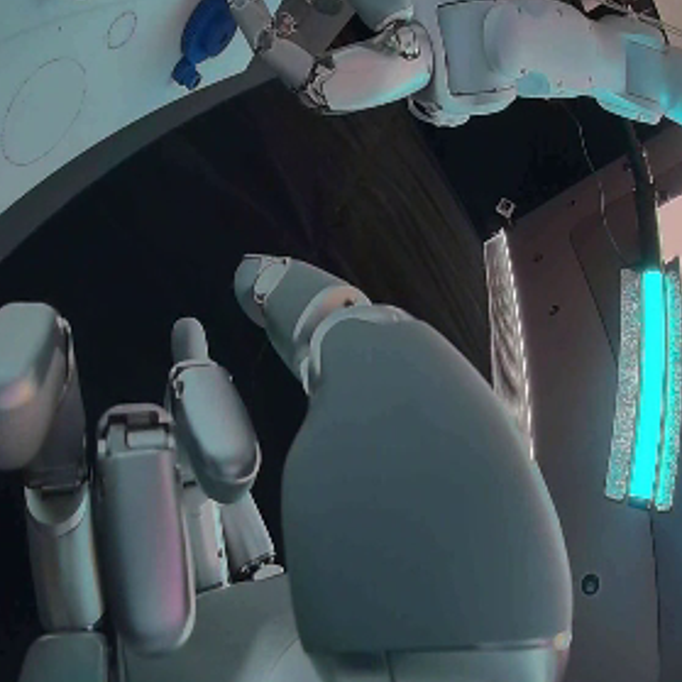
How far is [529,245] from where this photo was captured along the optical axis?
10.106ft

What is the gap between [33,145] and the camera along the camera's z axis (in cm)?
13.6

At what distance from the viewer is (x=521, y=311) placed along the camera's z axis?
2.807 metres

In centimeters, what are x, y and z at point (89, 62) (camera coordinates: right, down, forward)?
(-14.4, -14.4, 13.7)

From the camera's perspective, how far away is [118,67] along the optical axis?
6.56 inches

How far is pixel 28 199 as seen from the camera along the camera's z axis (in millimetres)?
179

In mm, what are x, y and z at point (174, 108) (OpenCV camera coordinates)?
(-187, -229, 326)

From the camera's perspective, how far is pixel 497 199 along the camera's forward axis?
130.73 inches

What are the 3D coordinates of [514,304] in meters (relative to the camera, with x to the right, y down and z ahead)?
(1.635, -0.299, 2.913)

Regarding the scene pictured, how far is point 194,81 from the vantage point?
0.249 m

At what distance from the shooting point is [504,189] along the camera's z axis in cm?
322.8

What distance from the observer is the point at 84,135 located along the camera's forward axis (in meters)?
0.182
